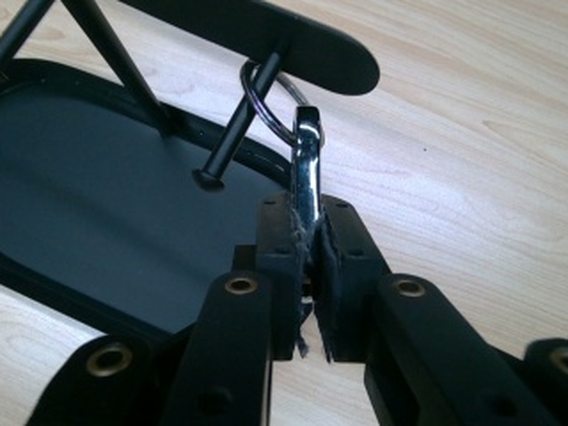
**For this photo, is the metal clasp or the spot at column 260, row 336 closer to the camera? Answer in a sentence.**
It looks like the spot at column 260, row 336 is nearer.

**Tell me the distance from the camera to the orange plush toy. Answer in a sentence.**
This image doesn't seem to have an orange plush toy in it.

